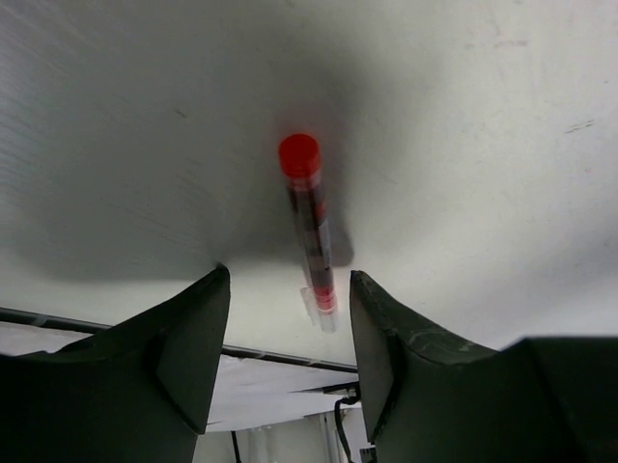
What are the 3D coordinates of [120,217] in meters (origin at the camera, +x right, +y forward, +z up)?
(-0.052, 0.108, 0.005)

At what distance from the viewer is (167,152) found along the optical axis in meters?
0.09

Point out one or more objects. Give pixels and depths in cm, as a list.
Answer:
- red-capped pen (311, 223): 11.8 cm

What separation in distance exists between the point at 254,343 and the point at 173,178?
6.89 inches

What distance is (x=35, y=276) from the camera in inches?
5.21

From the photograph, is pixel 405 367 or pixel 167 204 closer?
pixel 405 367

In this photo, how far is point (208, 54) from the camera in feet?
0.22

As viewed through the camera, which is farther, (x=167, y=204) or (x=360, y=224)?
(x=360, y=224)

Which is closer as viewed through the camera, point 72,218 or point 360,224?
point 72,218

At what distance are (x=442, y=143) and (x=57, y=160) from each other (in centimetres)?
9.3

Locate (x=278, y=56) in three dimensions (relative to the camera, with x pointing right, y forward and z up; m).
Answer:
(-0.004, 0.070, 0.033)

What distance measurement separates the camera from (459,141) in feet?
0.32

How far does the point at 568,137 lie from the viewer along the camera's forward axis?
102 mm

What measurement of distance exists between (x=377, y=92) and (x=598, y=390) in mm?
67

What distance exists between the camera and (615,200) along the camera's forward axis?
0.446 ft

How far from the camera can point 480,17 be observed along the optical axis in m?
0.07

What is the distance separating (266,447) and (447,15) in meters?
1.11

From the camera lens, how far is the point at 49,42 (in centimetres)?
6.3
